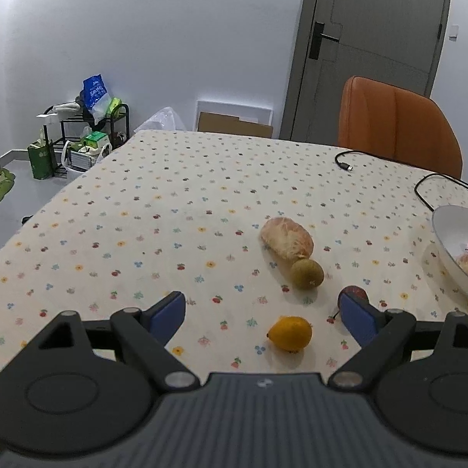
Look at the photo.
The width of the small lemon near (291, 333) is 0.026 m.
The distance from the camera to the small lemon near (291, 333) is 0.176 m.
